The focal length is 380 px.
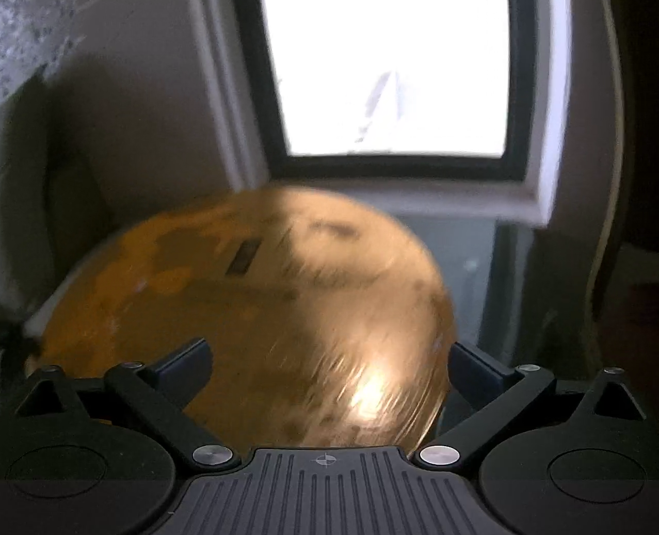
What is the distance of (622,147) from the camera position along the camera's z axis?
1.103 ft

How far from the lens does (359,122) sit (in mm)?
640

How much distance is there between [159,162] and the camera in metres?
0.630

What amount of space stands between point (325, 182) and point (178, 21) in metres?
0.388

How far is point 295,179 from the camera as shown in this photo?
2.354 ft

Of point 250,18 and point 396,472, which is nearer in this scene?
point 396,472

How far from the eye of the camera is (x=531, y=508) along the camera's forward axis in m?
0.043

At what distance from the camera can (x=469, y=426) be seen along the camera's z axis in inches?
2.72

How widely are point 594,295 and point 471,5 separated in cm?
46.0

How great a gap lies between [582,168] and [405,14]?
1.161 feet

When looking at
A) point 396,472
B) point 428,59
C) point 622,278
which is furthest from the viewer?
point 428,59

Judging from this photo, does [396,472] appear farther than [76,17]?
No

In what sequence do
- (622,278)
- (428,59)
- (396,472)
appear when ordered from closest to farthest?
(396,472) < (622,278) < (428,59)

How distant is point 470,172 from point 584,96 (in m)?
0.278

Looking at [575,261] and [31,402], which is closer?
[31,402]

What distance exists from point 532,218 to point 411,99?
11.05 inches

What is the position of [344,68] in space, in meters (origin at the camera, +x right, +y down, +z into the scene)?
(0.026, -0.333, 0.588)

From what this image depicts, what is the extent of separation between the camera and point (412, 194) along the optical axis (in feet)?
2.107

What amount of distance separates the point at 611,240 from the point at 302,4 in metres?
0.581

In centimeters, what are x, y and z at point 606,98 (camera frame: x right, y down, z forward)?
(33.3, -20.3, 34.3)

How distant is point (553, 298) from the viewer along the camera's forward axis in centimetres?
45.1

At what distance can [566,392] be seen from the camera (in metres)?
0.078

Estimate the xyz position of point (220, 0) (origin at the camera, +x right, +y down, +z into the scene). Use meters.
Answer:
(-0.182, -0.445, 0.512)
